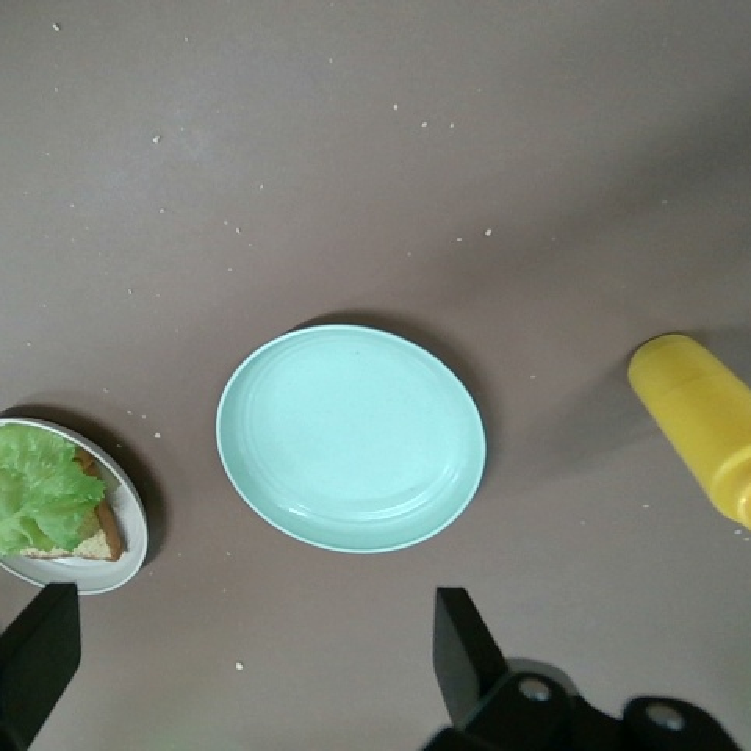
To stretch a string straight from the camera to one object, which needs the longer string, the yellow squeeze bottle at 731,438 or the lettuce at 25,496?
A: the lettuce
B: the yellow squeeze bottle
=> A
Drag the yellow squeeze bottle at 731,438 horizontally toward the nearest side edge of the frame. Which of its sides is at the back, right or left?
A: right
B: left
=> B
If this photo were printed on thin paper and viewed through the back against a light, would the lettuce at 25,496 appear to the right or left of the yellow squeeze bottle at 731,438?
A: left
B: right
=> B
